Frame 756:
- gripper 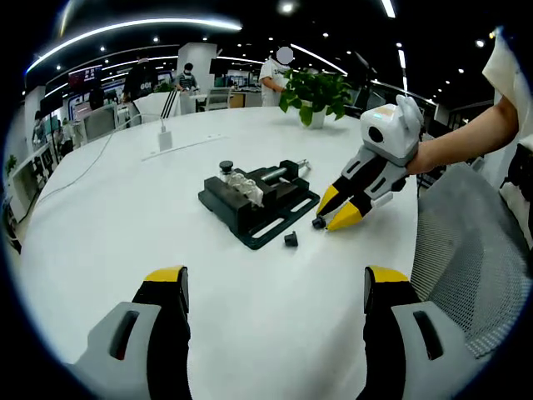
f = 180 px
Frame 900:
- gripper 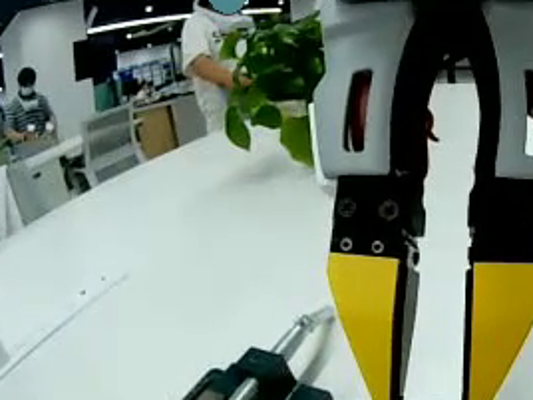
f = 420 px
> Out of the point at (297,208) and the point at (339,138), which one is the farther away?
the point at (297,208)
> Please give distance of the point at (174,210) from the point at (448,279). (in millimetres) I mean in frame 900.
about 513 millimeters
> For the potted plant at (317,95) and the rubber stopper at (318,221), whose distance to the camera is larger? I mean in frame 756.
the potted plant
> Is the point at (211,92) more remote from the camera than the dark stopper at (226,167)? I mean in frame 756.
yes
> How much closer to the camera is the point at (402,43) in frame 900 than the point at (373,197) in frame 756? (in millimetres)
79 millimeters
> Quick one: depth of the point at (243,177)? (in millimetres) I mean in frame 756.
about 235 millimeters
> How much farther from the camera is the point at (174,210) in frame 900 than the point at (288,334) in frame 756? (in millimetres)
619 millimeters
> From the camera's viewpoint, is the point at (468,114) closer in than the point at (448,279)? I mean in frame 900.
no
